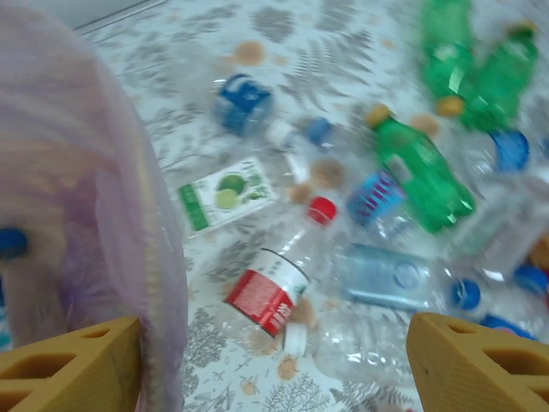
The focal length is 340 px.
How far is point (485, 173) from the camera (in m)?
0.40
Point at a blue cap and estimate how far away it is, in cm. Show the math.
Location: (466, 289)
Edges: (465, 279), (465, 309)
Apparent span = 309 - 279 = 30 px
Actual span ≈ 3.2 cm
Depth = focal length × actual span / apparent span = 340 × 3.2 / 30 = 36.3 cm
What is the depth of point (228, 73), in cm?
44.4
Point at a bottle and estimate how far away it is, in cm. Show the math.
Location: (262, 300)
Edges: (256, 254), (305, 287)
Apparent span = √((305 - 256)² + (287 - 254)²) = 59 px
Actual span ≈ 5.8 cm
Depth = focal length × actual span / apparent span = 340 × 5.8 / 59 = 33.4 cm
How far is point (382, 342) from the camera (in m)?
0.37
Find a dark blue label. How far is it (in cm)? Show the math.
Location: (241, 96)
Edges: (226, 129), (258, 83)
Apparent span = √((258 - 226)² + (129 - 83)²) = 56 px
Actual span ≈ 6.3 cm
Depth = focal length × actual span / apparent span = 340 × 6.3 / 56 = 38.2 cm
